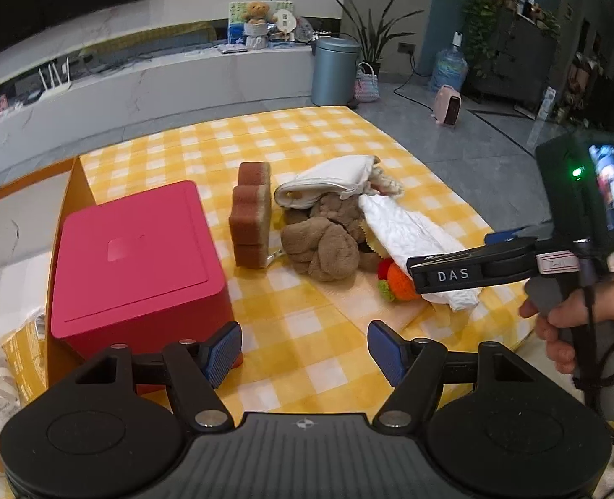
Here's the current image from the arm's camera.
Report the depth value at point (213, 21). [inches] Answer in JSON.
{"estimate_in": 54.8}
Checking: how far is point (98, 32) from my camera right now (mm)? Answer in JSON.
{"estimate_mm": 1111}
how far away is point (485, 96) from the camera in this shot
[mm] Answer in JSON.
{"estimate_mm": 2313}
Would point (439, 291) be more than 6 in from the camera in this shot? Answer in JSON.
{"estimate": true}
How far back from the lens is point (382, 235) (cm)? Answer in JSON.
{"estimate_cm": 28.8}
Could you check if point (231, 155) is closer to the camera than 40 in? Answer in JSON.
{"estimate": true}
